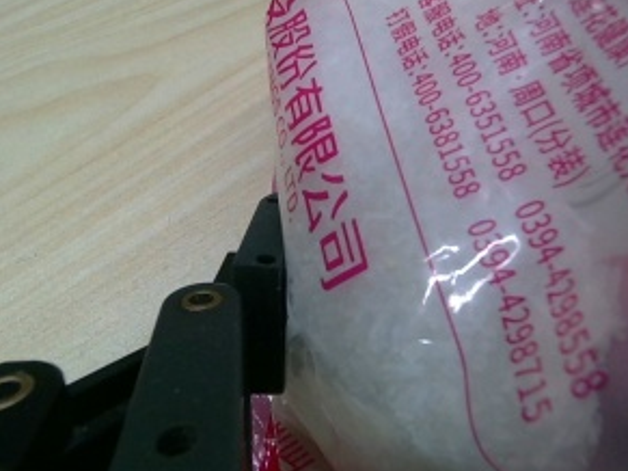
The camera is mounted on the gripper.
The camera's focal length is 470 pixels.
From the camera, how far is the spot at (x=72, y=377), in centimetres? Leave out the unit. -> 10.7
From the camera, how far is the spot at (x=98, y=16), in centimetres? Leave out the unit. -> 16.9
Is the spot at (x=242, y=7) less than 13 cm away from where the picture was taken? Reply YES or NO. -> NO
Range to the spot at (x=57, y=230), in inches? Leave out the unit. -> 5.0
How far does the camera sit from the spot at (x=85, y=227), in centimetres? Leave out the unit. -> 12.6
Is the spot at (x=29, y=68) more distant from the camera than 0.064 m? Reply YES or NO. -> YES
